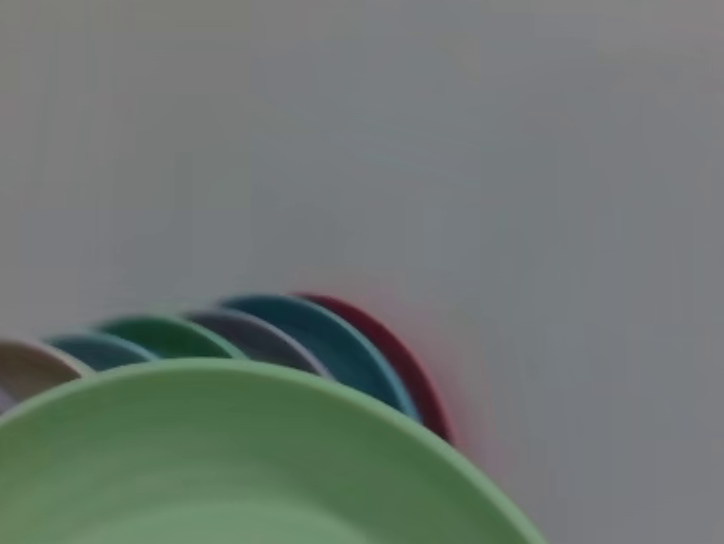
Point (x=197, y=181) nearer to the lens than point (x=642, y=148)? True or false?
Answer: false
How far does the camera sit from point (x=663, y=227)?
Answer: about 45.1cm
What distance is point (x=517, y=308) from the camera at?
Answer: about 49.2cm
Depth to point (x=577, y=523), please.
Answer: about 48.4cm
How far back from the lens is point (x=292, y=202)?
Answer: about 55.5cm
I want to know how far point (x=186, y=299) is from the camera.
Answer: about 59.6cm
